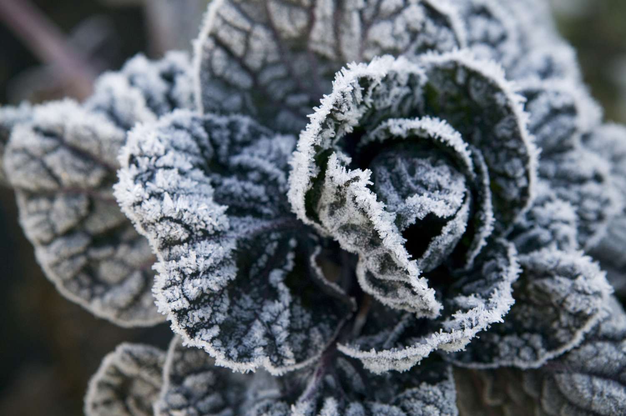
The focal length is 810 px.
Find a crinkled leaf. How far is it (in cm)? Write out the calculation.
Position in the image: (303, 389)
Edges: (165, 387), (453, 394)
Apparent size = sqrt((453 - 165)^2 + (394 - 387)^2) = 288 px
Actual size: about 9.3 cm
Distance = focal length * actual size / apparent size = 810 * 9.3 / 288 = 26.2 cm
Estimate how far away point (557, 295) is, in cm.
25.8
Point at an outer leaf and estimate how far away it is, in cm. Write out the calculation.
Position in the image: (226, 241)
Edges: (166, 117), (289, 368)
Apparent size = sqrt((289 - 166)^2 + (368 - 117)^2) = 280 px
Actual size: about 8.5 cm
Distance = focal length * actual size / apparent size = 810 * 8.5 / 280 = 24.6 cm
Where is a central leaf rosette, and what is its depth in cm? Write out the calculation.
Position in the image: (419, 197)
Edges: (411, 62), (426, 354)
Apparent size = sqrt((426 - 411)^2 + (354 - 62)^2) = 292 px
Actual size: about 8.8 cm
Distance = focal length * actual size / apparent size = 810 * 8.8 / 292 = 24.4 cm
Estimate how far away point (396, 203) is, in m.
0.232
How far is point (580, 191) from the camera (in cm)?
28.9
